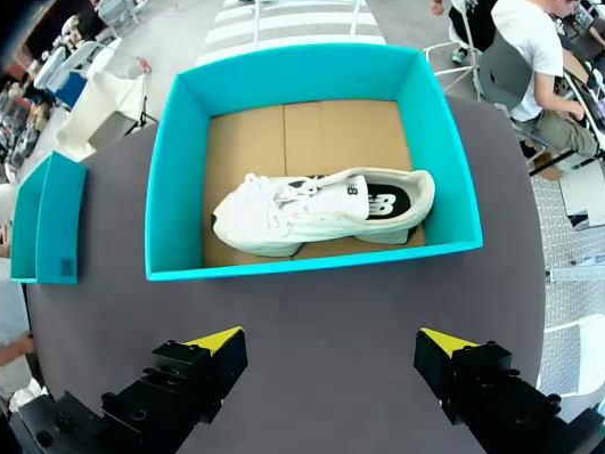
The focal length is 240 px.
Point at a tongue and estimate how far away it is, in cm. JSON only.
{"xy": [346, 197], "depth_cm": 25.8}
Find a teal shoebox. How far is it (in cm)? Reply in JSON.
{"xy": [304, 73], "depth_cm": 30.1}
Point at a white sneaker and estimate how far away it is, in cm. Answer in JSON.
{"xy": [379, 212], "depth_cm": 31.4}
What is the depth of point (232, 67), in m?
0.26
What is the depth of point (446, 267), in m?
0.36
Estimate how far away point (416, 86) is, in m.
0.29
